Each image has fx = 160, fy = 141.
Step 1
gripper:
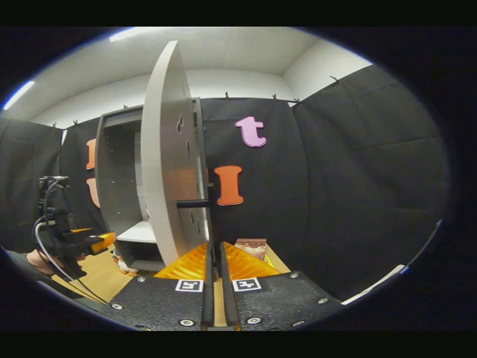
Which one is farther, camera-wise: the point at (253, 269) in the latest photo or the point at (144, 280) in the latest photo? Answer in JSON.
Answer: {"result": "point at (253, 269) in the latest photo"}
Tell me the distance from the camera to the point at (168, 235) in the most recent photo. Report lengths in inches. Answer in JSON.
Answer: {"result_in": 4.7}
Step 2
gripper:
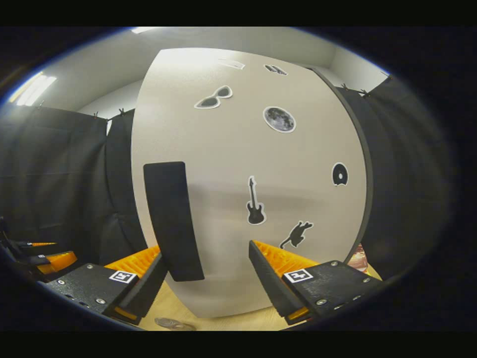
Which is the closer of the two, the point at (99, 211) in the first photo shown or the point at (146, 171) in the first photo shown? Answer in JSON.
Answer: {"result": "point at (146, 171) in the first photo shown"}
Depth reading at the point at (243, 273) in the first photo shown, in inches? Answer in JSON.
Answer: {"result_in": 3.5}
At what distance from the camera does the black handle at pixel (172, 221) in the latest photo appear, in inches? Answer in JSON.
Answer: {"result_in": 4.3}
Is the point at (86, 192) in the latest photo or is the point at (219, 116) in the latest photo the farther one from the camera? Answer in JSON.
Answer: {"result": "point at (86, 192) in the latest photo"}
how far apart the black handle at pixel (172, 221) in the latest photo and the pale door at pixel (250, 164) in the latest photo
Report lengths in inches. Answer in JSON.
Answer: {"result_in": 3.9}
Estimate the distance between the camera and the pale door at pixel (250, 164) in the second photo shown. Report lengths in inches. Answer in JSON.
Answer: {"result_in": 6.5}
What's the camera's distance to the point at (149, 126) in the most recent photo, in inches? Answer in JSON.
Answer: {"result_in": 5.8}
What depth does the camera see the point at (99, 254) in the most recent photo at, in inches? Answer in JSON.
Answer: {"result_in": 21.4}
